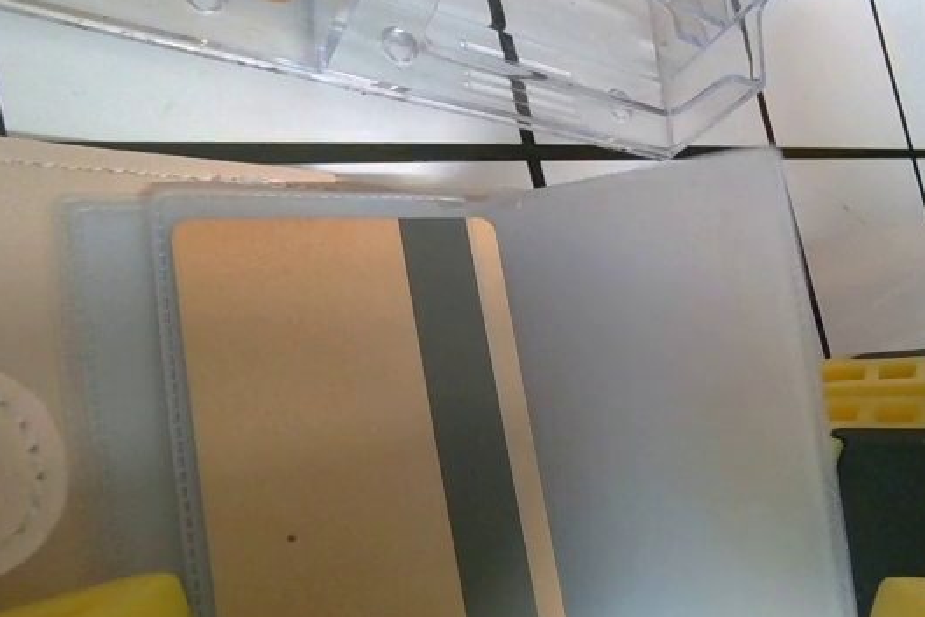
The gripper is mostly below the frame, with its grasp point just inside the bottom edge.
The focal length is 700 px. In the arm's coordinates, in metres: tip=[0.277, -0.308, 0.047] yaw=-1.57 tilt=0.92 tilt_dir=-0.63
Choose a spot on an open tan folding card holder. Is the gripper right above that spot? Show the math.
Open tan folding card holder: at (34, 283)
Spot straight below the gripper: (446, 595)
Gap right in the picture ≈ -0.060 m
Gap up in the picture ≈ 0.044 m
Picture right, in the arm's axes = (cos(yaw), sin(yaw)) = (cos(-1.57), sin(-1.57)) = (0.001, -1.000)
Picture up, in the arm's axes = (-sin(yaw), cos(yaw)) = (1.000, 0.001)
Move = gap right × picture right + gap up × picture up = -0.060 × (0.001, -1.000) + 0.044 × (1.000, 0.001) = (0.044, 0.060) m
Target = tip + move = (0.277, -0.308) + (0.044, 0.060) = (0.321, -0.248) m
Distance to move = √(0.044² + 0.060²) = 0.074 m
Lined up (within 0.02 m)? 0.074 ≥ 0.02, so no
